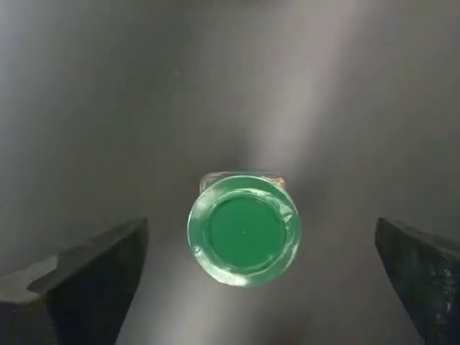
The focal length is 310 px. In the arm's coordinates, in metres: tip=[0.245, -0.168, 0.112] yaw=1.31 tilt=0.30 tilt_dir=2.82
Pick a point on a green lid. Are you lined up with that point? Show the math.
Green lid: at (244, 223)
Spot straight below the gripper: (262, 224)
Offset right in the picture ≈ -0.007 m
Offset up in the picture ≈ 0.000 m
Picture right, in the arm's axes = (cos(yaw), sin(yaw)) = (cos(1.31), sin(1.31)) = (0.258, 0.966)
Picture up, in the arm's axes = (-sin(yaw), cos(yaw)) = (-0.966, 0.258)
Move = offset right * picture right + offset up * picture up = -0.007 * (0.258, 0.966) + 0.000 * (-0.966, 0.258) = (-0.002, -0.007) m
Goal = tip + move = (0.245, -0.168) + (-0.002, -0.007) = (0.243, -0.175) m
Length of the move = sqrt((-0.002)^2 + (-0.007)^2) = 0.007 m
Lined up (within 0.02 m)? 0.007 < 0.02, so yes
